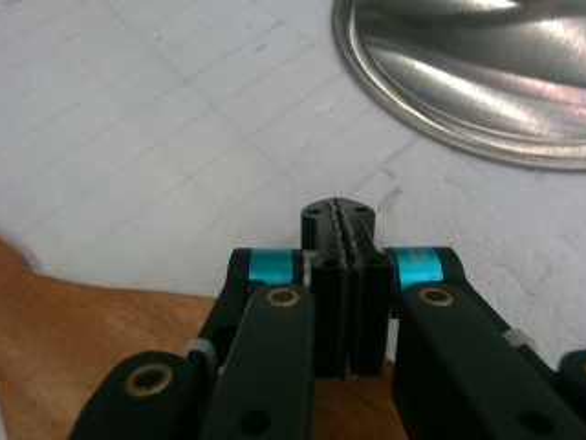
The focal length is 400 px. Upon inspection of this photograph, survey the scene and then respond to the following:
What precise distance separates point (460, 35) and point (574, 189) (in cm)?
6.8

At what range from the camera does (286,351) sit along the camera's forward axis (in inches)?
2.05

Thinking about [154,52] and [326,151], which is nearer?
[326,151]

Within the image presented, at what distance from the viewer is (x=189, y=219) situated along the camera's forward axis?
4.81 inches

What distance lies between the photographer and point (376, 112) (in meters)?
0.137

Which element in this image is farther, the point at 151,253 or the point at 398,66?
the point at 398,66

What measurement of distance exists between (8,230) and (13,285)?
0.082ft

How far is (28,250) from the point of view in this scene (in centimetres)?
12.1

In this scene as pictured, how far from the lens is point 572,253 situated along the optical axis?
108 mm

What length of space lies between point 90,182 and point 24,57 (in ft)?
0.262

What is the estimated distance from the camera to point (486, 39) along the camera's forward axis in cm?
14.1

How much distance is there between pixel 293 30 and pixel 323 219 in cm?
10.7

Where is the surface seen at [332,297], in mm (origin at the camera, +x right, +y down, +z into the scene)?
(7, 14, 70)

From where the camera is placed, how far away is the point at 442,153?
0.417 feet

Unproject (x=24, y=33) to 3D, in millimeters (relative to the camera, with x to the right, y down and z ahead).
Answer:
(-119, -82, 174)

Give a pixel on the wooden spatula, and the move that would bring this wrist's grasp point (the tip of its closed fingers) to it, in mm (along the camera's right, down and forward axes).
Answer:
[43,321], offset (-75, 20, -8)

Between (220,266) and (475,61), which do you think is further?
(475,61)

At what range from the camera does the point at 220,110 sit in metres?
0.143
